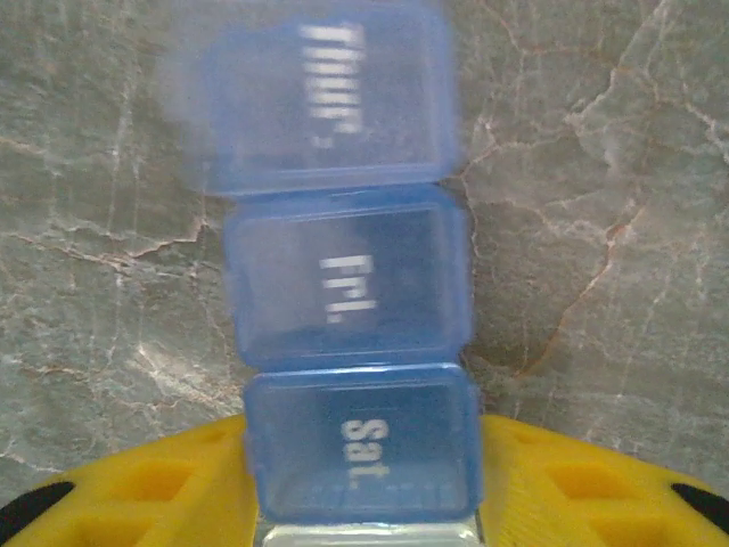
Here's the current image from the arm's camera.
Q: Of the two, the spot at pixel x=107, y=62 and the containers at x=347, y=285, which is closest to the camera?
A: the containers at x=347, y=285
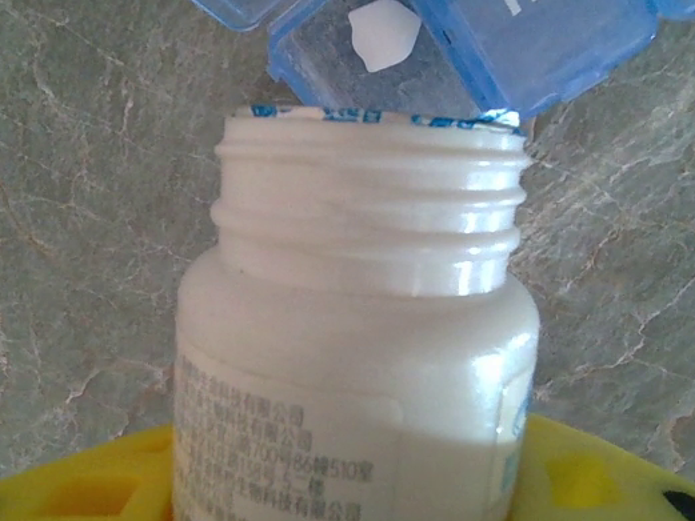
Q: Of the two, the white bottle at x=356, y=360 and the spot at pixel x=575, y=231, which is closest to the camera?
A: the white bottle at x=356, y=360
